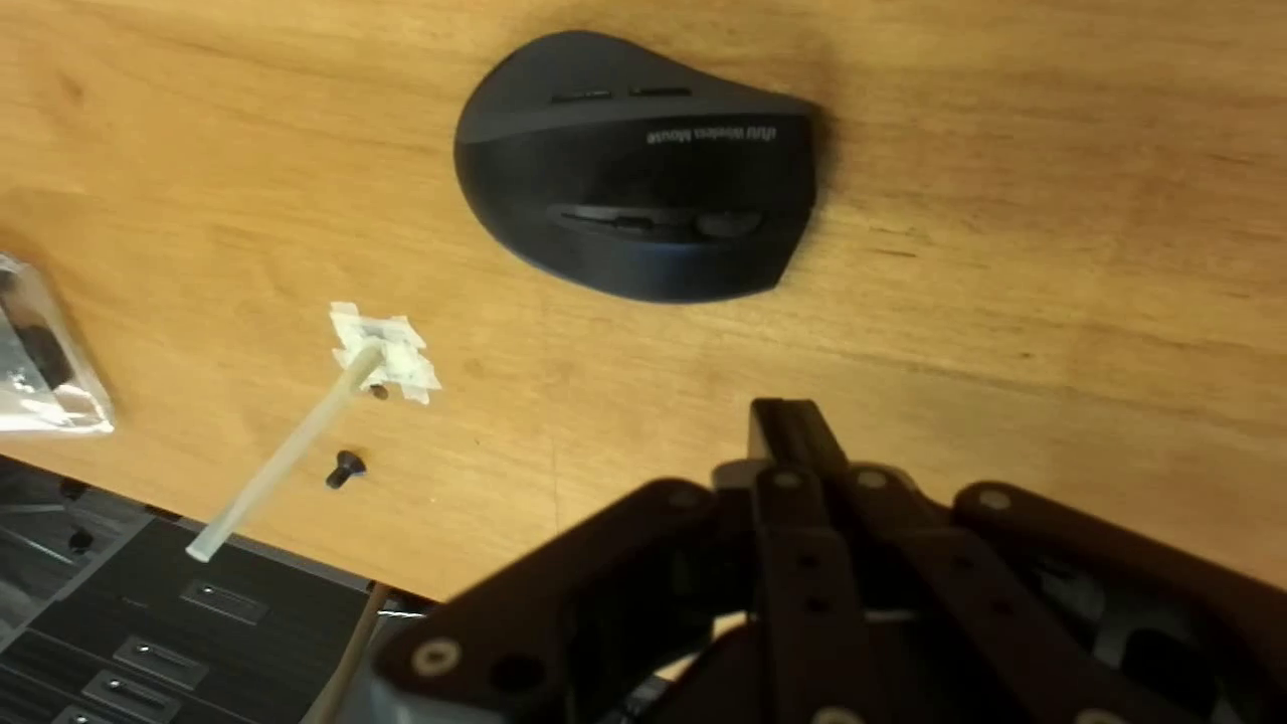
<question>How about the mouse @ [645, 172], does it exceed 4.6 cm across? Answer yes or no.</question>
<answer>Yes.</answer>
